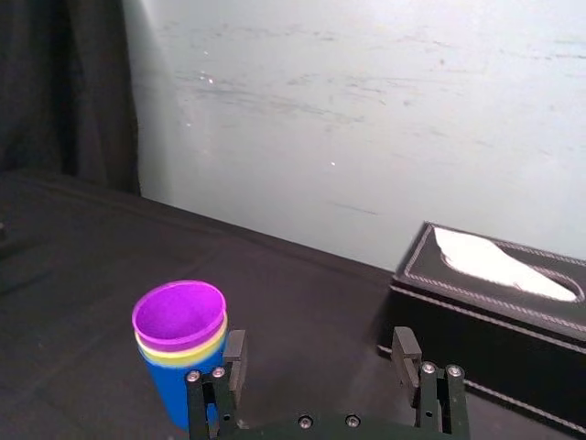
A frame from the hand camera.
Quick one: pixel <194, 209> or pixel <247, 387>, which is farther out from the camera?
pixel <194, 209>
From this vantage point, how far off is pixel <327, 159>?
75.3 centimetres
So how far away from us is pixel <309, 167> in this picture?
78.2 centimetres
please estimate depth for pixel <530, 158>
57.4 centimetres
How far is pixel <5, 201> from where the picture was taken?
64.4 centimetres
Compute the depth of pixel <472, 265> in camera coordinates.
32.3 centimetres
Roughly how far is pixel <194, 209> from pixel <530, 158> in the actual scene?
79.9 centimetres
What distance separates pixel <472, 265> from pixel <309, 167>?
50.4 centimetres
